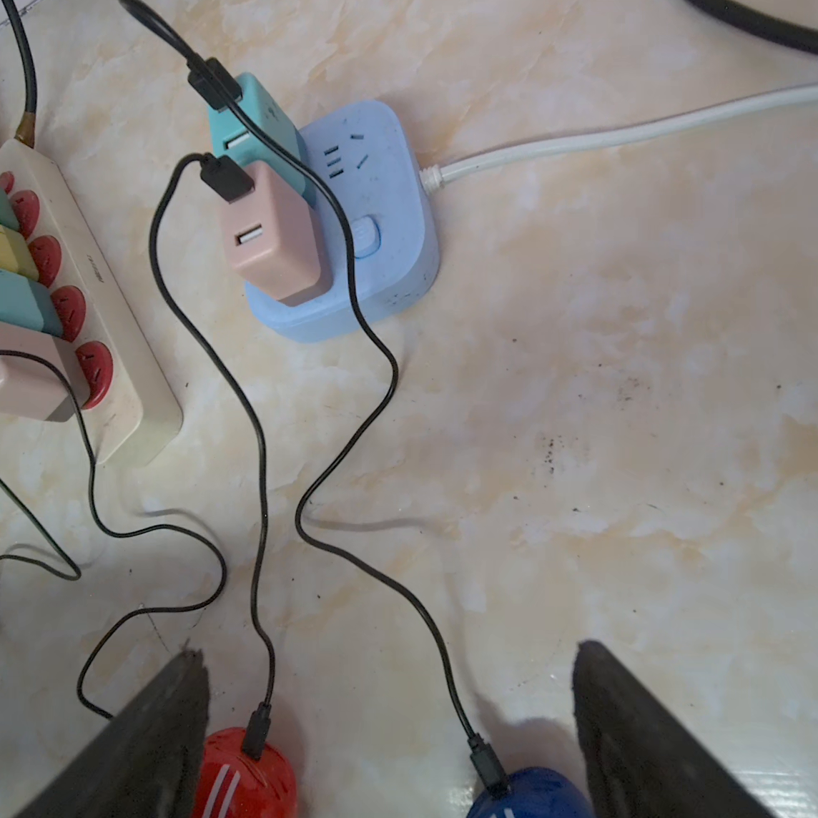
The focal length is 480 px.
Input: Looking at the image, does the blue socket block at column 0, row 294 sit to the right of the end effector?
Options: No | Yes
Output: No
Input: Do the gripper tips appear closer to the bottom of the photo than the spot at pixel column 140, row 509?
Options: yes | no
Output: yes
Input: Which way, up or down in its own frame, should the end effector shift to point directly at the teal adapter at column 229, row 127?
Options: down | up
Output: up
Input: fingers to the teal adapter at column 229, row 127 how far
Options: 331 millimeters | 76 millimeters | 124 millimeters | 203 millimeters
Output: 203 millimeters
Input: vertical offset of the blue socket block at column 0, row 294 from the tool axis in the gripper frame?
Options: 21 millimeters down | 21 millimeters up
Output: 21 millimeters up
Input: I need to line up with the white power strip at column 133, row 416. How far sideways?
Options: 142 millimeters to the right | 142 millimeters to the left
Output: 142 millimeters to the left
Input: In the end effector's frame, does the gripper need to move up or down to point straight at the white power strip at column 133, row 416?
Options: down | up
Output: down
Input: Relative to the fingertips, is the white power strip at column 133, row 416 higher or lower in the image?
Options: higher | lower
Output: higher
